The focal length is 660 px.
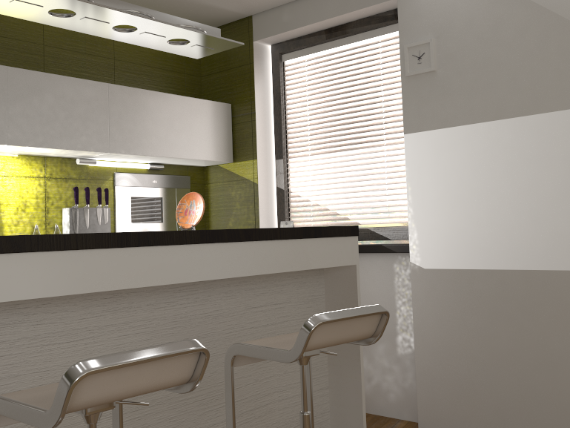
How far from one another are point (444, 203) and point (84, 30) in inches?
80.3

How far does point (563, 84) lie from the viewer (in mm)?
3169

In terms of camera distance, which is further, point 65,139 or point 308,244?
point 65,139

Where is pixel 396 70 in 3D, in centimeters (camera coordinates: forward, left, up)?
(412, -70, 91)

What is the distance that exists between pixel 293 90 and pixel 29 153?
9710mm

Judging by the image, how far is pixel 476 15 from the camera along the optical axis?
3.45 metres

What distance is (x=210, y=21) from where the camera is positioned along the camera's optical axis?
473 cm

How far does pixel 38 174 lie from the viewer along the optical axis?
3.97 m

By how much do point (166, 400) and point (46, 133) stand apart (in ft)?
5.91

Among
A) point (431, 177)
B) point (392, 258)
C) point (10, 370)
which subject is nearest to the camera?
point (10, 370)

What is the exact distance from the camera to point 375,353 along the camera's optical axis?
4010 mm

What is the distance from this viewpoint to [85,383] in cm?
144

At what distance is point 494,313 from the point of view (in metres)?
3.41

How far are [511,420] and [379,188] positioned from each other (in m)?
1.56

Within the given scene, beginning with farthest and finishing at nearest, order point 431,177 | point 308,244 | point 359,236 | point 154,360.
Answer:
point 359,236
point 431,177
point 308,244
point 154,360

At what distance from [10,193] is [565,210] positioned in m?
3.03

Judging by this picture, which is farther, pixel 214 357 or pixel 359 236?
pixel 359 236

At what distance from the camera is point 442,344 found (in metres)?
3.60

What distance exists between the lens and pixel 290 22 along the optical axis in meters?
4.43

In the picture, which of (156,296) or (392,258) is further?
(392,258)

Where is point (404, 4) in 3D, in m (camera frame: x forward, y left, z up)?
(3.73, -0.68, 1.20)

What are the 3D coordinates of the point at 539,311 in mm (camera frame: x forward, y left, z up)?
(3257, -1243, -472)

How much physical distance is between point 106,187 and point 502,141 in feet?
8.19
